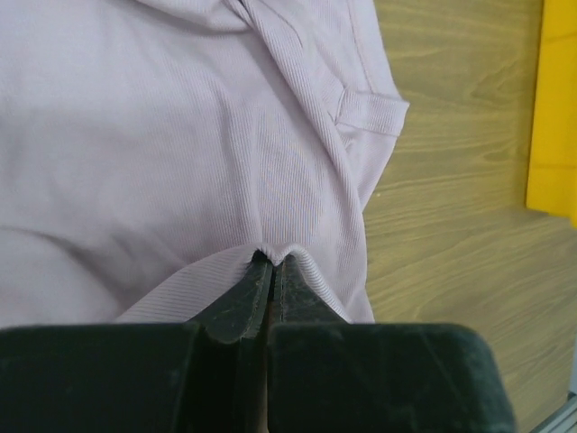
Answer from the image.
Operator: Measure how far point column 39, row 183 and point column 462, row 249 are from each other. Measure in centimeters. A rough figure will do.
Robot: That's roughly 35 cm.
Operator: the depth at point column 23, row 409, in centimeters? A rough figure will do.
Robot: Its depth is about 3 cm.
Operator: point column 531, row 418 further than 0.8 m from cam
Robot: No
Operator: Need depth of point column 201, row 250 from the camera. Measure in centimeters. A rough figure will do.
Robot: The depth is 21 cm.
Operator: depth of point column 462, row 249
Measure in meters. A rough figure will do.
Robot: It's 0.35 m away.
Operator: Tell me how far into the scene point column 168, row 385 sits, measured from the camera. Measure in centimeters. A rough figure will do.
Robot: Roughly 3 cm from the viewpoint.
